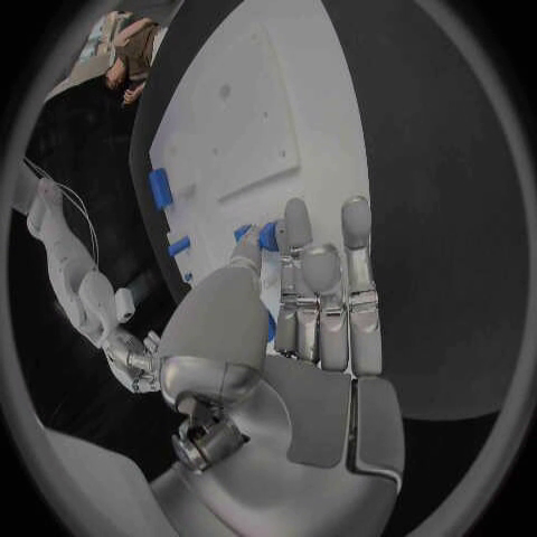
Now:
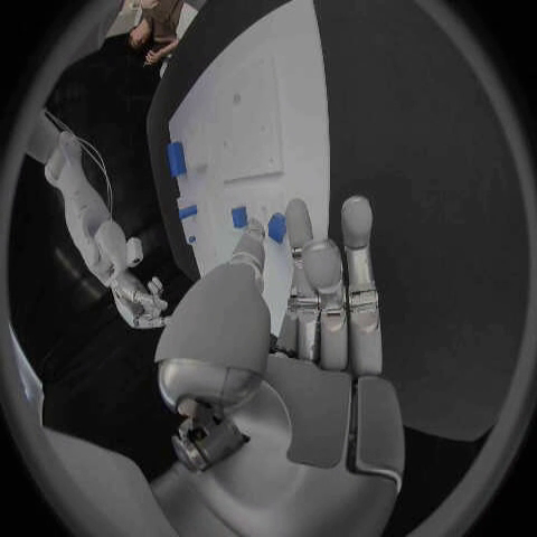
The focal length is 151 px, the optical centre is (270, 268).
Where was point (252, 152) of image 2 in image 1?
[253, 151]
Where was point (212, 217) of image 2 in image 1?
[208, 247]
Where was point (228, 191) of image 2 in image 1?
[226, 211]
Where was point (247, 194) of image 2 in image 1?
[251, 207]
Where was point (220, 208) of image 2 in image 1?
[217, 233]
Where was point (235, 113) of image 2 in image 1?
[225, 109]
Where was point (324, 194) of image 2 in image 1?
[362, 185]
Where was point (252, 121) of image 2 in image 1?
[249, 111]
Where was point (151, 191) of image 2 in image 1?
[142, 232]
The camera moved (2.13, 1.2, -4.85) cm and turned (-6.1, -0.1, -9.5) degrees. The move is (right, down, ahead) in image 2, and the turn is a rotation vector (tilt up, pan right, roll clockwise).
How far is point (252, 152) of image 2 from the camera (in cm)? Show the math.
Match in image 1: (253, 151)
Lens distortion: too large to triangulate
Estimated depth: about 15.7 cm
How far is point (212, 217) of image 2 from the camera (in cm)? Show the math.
Match in image 1: (208, 247)
Lens distortion: too large to triangulate
Estimated depth: about 26.3 cm
